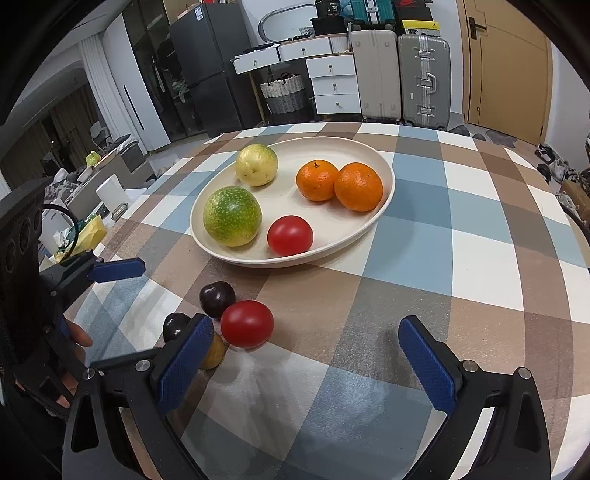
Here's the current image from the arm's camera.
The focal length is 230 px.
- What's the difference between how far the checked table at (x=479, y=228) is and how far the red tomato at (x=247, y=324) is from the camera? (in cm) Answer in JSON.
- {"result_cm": 3.6}
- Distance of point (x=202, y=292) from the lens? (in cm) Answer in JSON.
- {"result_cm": 14.2}
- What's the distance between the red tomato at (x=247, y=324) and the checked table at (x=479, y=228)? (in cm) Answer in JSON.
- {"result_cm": 19.5}
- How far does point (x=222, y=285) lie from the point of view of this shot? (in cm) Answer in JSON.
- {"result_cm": 14.4}
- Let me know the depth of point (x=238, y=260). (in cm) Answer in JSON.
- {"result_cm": 14.3}
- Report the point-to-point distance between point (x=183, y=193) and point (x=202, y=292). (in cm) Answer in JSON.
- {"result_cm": 23.7}
